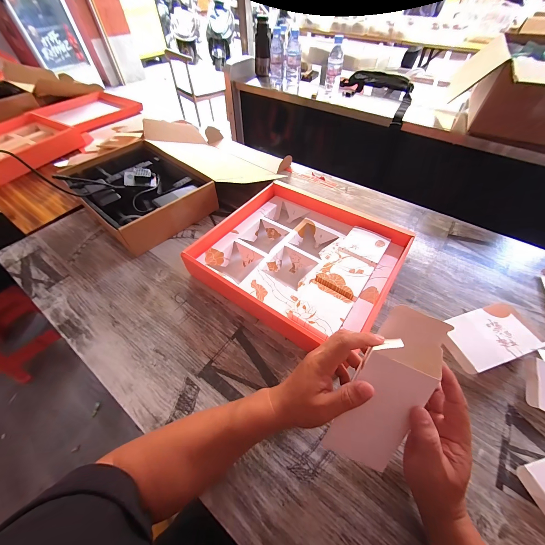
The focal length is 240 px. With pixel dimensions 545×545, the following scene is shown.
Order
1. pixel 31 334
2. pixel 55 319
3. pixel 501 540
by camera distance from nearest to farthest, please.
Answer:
1. pixel 501 540
2. pixel 55 319
3. pixel 31 334

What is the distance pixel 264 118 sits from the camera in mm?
2048

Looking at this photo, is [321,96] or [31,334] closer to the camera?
[321,96]

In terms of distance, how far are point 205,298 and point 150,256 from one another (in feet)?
0.651

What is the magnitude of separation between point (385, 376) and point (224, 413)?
0.199 m

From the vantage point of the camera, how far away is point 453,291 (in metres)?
0.503

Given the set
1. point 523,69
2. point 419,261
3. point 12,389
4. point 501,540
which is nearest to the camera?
point 501,540

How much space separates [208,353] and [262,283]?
0.160m

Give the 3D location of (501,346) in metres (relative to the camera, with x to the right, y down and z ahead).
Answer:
(0.363, 0.117, 0.379)

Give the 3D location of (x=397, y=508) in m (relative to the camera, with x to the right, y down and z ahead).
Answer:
(0.159, 0.300, 0.304)

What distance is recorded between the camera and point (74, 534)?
186mm

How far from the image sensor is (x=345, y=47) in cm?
121.7

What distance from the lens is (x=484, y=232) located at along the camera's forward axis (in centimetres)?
61.4

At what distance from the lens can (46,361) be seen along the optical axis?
1.101 metres

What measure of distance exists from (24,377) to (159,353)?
3.878 ft

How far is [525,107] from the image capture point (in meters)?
0.692

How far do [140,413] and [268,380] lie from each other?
204 mm

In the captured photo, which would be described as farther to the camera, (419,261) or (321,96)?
(321,96)

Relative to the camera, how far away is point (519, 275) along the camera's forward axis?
0.529 metres

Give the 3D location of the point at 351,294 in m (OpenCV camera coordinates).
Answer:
(0.145, 0.041, 0.439)

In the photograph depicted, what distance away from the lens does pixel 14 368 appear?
1080 millimetres

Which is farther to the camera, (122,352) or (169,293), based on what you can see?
(169,293)

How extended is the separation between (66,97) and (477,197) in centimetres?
225.4
